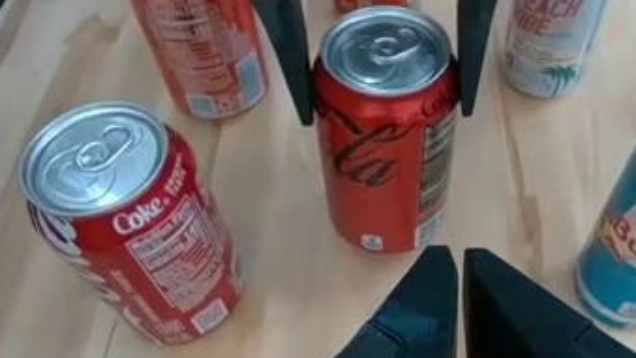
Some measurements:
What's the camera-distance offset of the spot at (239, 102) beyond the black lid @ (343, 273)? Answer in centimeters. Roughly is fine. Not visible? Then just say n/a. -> n/a
